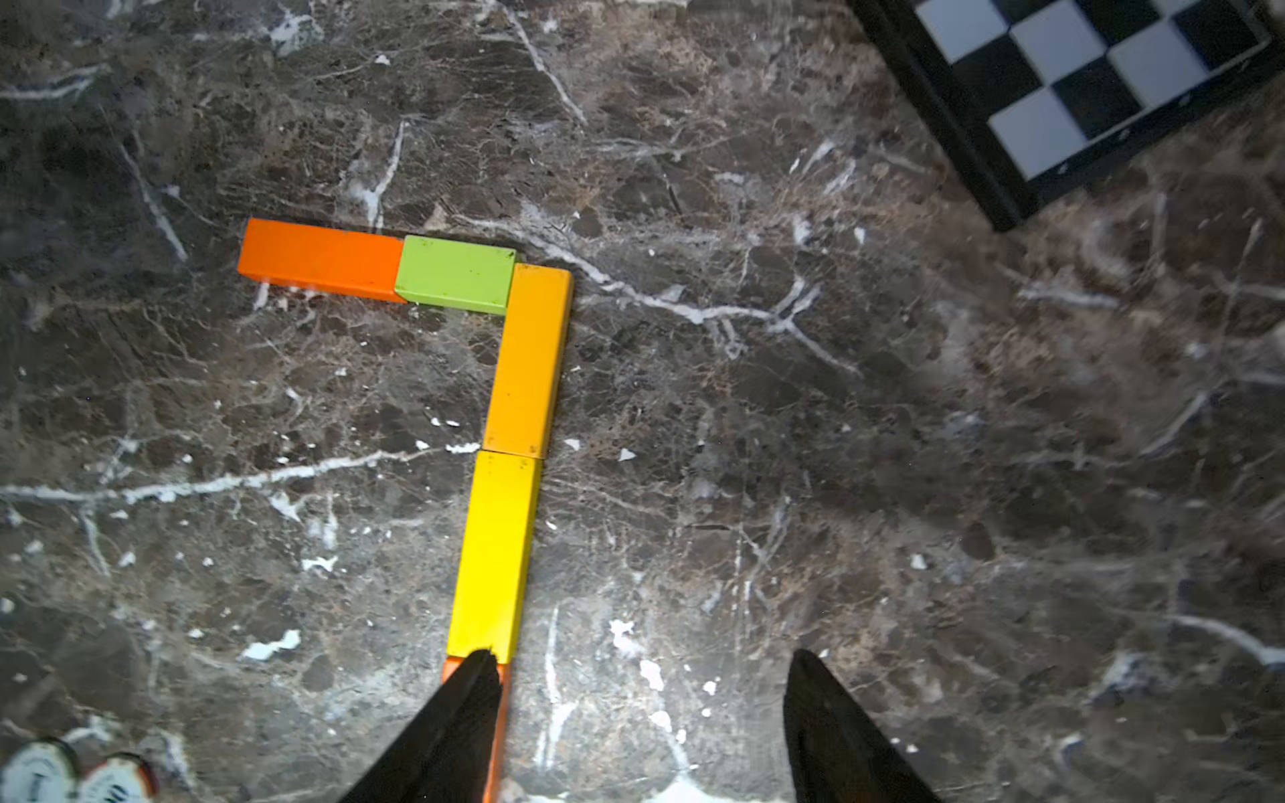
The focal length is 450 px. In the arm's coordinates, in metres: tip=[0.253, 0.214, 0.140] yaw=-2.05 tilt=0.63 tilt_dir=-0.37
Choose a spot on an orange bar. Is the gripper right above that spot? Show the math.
Orange bar: pixel (292, 255)
Going straight down, the gripper lands at: (659, 566)
Offset right in the picture: about -0.194 m
Offset up in the picture: about 0.147 m
Picture right, in the arm's axes = (cos(yaw), sin(yaw)) = (cos(-2.05), sin(-2.05)) = (-0.461, -0.887)
Picture up, in the arm's axes = (-sin(yaw), cos(yaw)) = (0.887, -0.461)
Move = offset right * picture right + offset up * picture up = -0.194 * (-0.461, -0.887) + 0.147 * (0.887, -0.461) = (0.220, 0.104) m
Target = tip + move = (0.253, 0.214) + (0.220, 0.104) = (0.473, 0.318) m
Length of the move = sqrt(0.220^2 + 0.104^2) = 0.243 m
Lined up (within 0.02 m)? 0.243 >= 0.02, so no
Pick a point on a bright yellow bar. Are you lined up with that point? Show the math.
Bright yellow bar: pixel (488, 587)
Going straight down, the gripper lands at: (659, 566)
Offset right in the picture: about -0.079 m
Offset up in the picture: about -0.008 m
Picture right, in the arm's axes = (cos(yaw), sin(yaw)) = (cos(-2.05), sin(-2.05)) = (-0.461, -0.887)
Picture up, in the arm's axes = (-sin(yaw), cos(yaw)) = (0.887, -0.461)
Move = offset right * picture right + offset up * picture up = -0.079 * (-0.461, -0.887) + (-0.008) * (0.887, -0.461) = (0.029, 0.074) m
Target = tip + move = (0.253, 0.214) + (0.029, 0.074) = (0.282, 0.288) m
Length of the move = sqrt(0.029^2 + 0.074^2) = 0.079 m
Lined up (within 0.02 m)? 0.079 >= 0.02, so no
